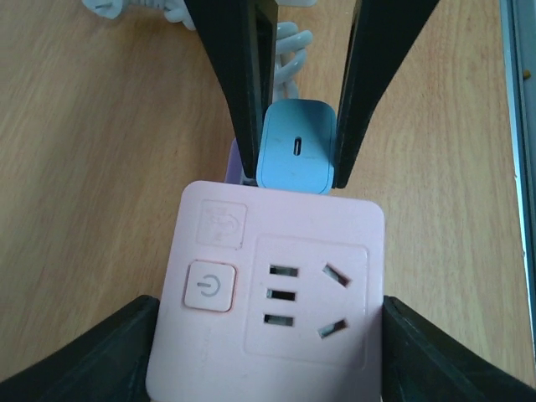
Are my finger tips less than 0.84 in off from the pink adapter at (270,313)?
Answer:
yep
